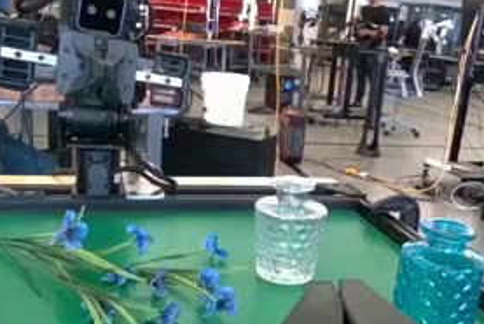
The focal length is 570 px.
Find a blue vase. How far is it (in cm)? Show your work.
Position in the image: (441, 274)
Opposite edges: (397, 276), (479, 292)
Size in the image = √((479 − 397)² + (292 − 276)²) = 84 px
True size ≈ 5.0 cm
Distance from the camera = focal length × true size / size in the image = 570 × 5.0 / 84 = 33.9 cm
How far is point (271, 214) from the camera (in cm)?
53.9
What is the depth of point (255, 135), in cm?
281.3
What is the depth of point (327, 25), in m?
4.880
